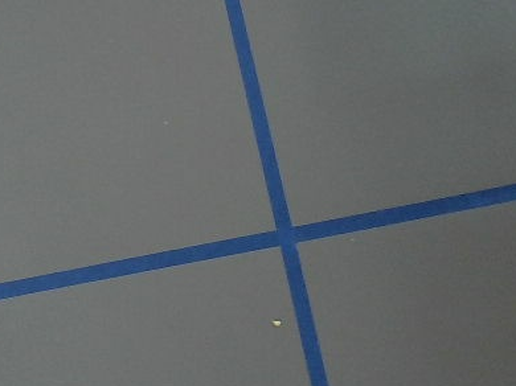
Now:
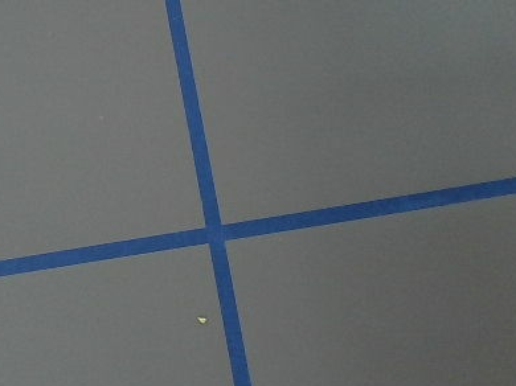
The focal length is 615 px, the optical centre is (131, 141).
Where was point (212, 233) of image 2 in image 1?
[283, 235]
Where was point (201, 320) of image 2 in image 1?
[276, 323]
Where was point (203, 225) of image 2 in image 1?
[273, 228]
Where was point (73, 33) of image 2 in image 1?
[133, 39]
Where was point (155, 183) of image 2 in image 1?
[223, 187]
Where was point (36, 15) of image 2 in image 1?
[94, 22]
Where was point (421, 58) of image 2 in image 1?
[484, 56]
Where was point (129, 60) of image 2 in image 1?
[190, 64]
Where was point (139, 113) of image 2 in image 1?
[203, 117]
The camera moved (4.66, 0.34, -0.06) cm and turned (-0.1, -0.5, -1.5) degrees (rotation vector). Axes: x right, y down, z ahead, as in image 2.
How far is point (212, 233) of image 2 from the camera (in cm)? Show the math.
In image 1: (283, 235)
Lens distortion: small
Without the rotation = (283, 235) rotated by (0.1, 0.5, 1.5) degrees = (286, 238)
Parallax in x = 286 − 212 = 74 px
Pixels from centre = 286 − 131 = 155 px
Depth = (focal length × move right − pixels from centre × move ahead) ÷ parallax = (615 × 4.66 − 155 × (-0.06)) ÷ 74 = (2865.9 − (-9.3)) ÷ 74 = 2875.2 ÷ 74 = 38.9 cm
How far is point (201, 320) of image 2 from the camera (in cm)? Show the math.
In image 1: (276, 323)
Lens distortion: small
Without the rotation = (276, 323) rotated by (0.1, 0.5, 1.5) degrees = (277, 326)
Parallax in x = 277 − 201 = 76 px
Pixels from centre = 277 − 131 = 146 px
Depth = (focal length × move right − pixels from centre × move ahead) ÷ parallax = (615 × 4.66 − 146 × (-0.06)) ÷ 76 = (2865.9 − (-8.76)) ÷ 76 = 2874.66 ÷ 76 = 37.8 cm
